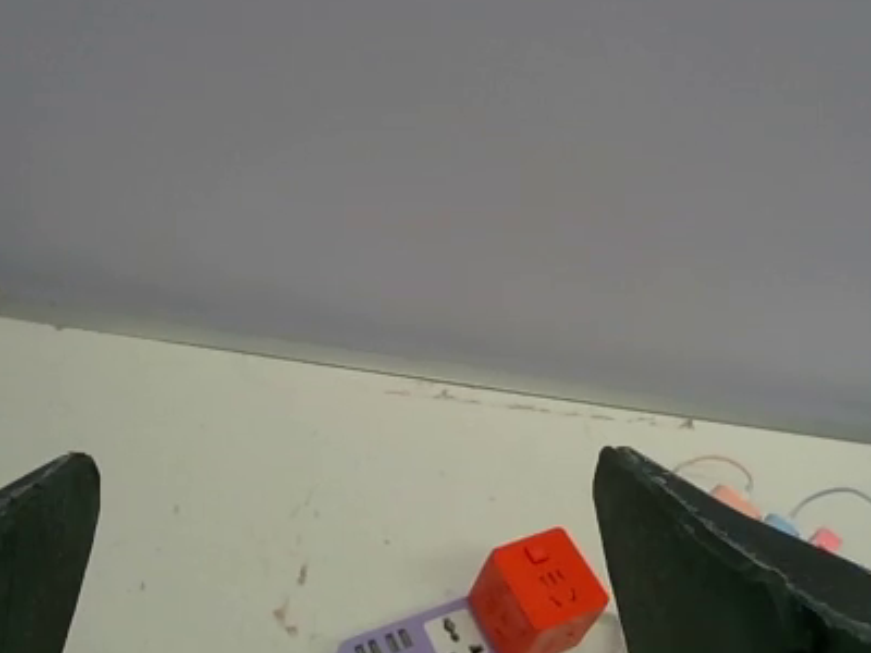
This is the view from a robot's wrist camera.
If you push the red-orange plug sideways from its right side, as seen from the camera, does it move away from the gripper or toward the gripper?
=> Toward the gripper.
Would moving the gripper right in the camera's view bring it closer to the red-orange plug?
=> Yes.
